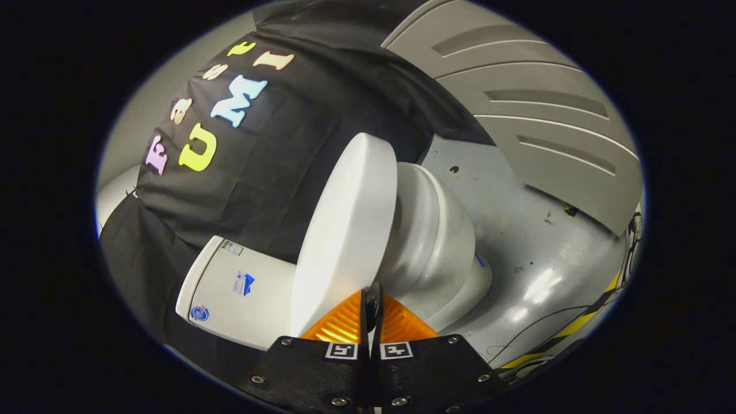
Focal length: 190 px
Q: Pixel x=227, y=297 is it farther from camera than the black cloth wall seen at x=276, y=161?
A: No
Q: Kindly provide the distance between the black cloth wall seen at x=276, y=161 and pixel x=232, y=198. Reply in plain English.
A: About 36.5 cm.
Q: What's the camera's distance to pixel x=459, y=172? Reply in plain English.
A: It's roughly 69.1 cm from the lens.
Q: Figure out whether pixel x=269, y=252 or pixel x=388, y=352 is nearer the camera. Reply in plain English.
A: Pixel x=388, y=352 is the nearer one.
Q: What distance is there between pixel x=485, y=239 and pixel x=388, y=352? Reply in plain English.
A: Somewhere around 54.3 cm.
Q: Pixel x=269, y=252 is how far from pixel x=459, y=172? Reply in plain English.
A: Around 111.9 cm, point to point.
